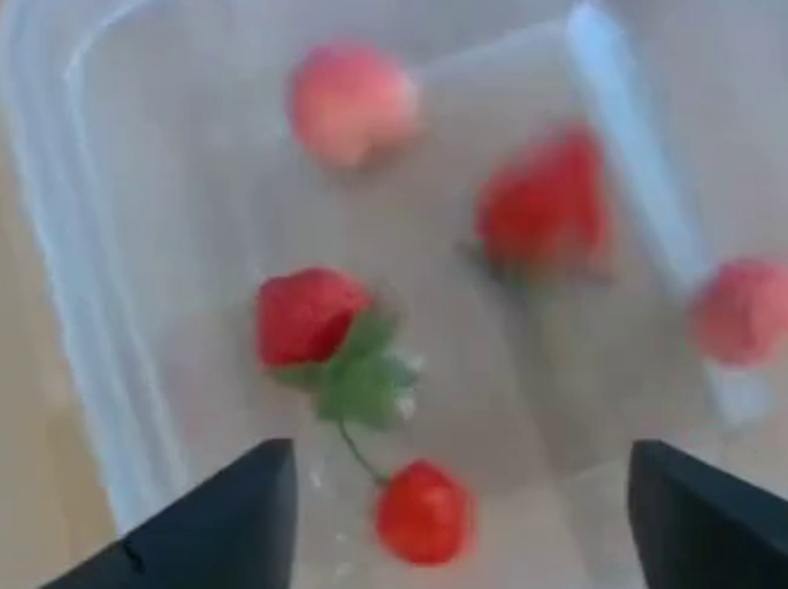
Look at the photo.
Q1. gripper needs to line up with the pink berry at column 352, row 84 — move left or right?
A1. left

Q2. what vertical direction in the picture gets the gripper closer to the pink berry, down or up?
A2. up

